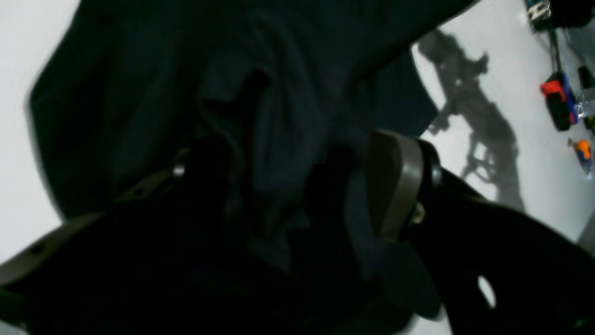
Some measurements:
[request] What is the distance between the camera and the spot at [115, 97]? Answer in mm.
[reply] 140 mm
[request] the camera and the spot at [242, 23] more than 130 mm apart?
[reply] yes
[request] Can you estimate how far the spot at [115, 97] is from the spot at [441, 56]? Answer in mm.
[reply] 353 mm
[request] Distance between the spot at [242, 23] and the spot at [53, 157] please
Answer in mm.
[reply] 147 mm
[request] depth of the spot at [95, 136]
Answer in mm.
[reply] 133 mm
[request] What distance is the spot at [181, 81] from the camera at? Answer in mm.
[reply] 160 mm
[request] What's the distance to the spot at [152, 141] from the camera position? Answer in mm.
[reply] 147 mm
[request] Can you tell how far the spot at [441, 56] is from the camera? Answer in mm.
[reply] 322 mm
